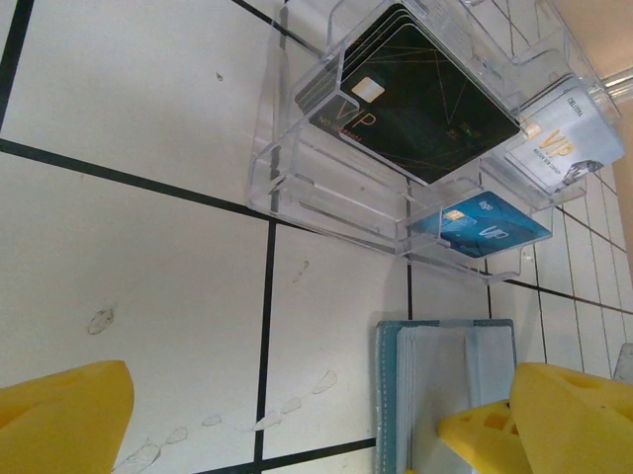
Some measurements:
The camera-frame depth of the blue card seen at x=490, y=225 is 9.2 inches.
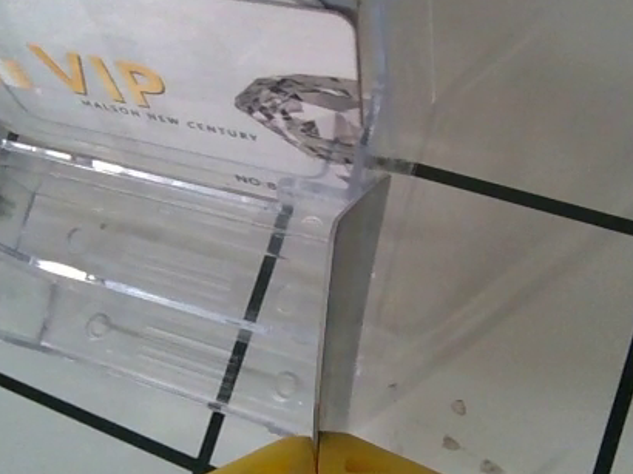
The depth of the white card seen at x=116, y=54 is 4.0 inches.
